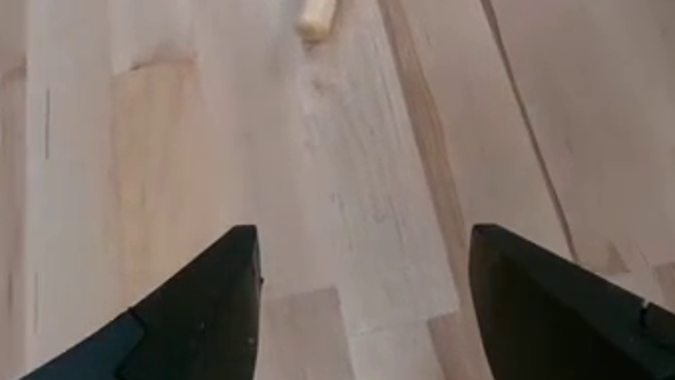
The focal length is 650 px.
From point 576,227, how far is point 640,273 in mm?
26

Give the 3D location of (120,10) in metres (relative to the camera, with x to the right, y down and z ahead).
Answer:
(-0.109, -0.090, 0.317)

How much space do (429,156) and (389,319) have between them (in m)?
0.066

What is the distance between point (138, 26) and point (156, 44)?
0.051ft

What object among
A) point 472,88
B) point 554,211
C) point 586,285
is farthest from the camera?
point 472,88

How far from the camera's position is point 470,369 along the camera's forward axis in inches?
9.25

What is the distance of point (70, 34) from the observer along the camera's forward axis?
0.317 metres

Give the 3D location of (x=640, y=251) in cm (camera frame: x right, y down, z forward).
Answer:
(10.8, 2.2, 23.7)

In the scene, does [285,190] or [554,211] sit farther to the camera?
[285,190]

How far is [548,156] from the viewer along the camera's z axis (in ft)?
0.832

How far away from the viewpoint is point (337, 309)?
0.250 m

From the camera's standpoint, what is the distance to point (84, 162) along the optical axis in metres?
0.292

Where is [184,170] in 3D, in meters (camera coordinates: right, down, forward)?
(-0.067, -0.009, 0.281)

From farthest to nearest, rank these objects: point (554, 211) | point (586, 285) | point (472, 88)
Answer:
point (472, 88), point (554, 211), point (586, 285)

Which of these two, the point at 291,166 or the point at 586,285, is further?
the point at 291,166

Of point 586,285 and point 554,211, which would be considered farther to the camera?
point 554,211

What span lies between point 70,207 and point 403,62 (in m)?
0.160

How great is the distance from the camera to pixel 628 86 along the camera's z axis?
256 millimetres

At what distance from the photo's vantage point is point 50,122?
0.303m

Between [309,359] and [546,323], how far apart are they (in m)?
0.170

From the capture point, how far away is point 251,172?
27.5 centimetres

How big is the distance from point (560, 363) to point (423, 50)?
0.693 ft

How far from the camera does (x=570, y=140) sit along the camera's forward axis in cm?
25.4
